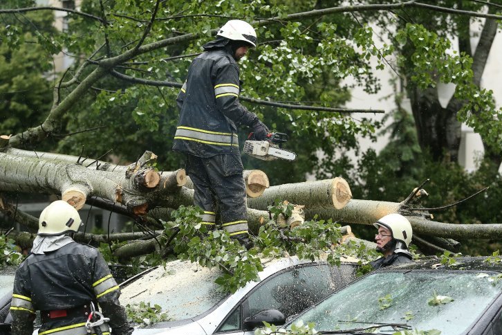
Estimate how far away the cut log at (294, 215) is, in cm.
1578.9
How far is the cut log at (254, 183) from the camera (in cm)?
1710.9
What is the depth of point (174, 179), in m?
16.19
